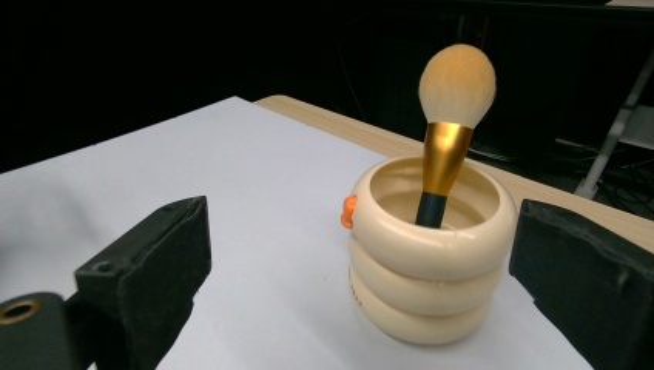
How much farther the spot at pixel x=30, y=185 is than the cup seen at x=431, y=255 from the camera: two hundred forty-one millimetres.
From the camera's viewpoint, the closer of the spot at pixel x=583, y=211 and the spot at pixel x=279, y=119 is the spot at pixel x=583, y=211.
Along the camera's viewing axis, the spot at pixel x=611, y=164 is one thousand four hundred sixty-five millimetres out.
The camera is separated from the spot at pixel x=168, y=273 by seventy-one millimetres.
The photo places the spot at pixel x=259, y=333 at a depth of two hundred forty millimetres.
